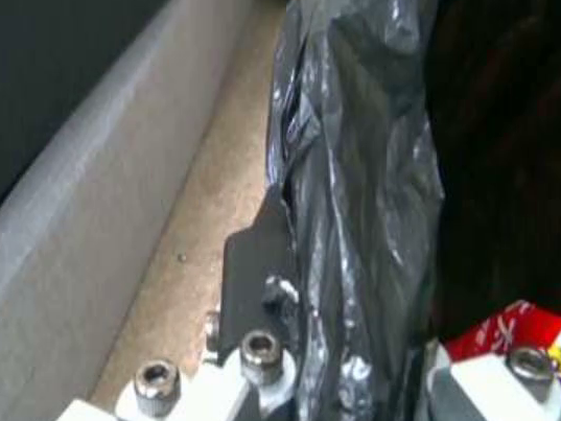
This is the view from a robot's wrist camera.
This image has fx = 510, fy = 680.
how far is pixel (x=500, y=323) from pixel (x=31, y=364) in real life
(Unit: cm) approx. 33.8 centimetres
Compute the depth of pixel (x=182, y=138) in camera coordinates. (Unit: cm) approx. 61.3 centimetres
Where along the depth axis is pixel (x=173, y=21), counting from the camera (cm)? approx. 55.0 centimetres
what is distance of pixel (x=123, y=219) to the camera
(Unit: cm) approx. 49.7 centimetres
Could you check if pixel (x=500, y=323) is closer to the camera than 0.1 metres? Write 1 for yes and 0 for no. 0
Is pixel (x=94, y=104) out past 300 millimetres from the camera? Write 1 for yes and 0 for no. 1
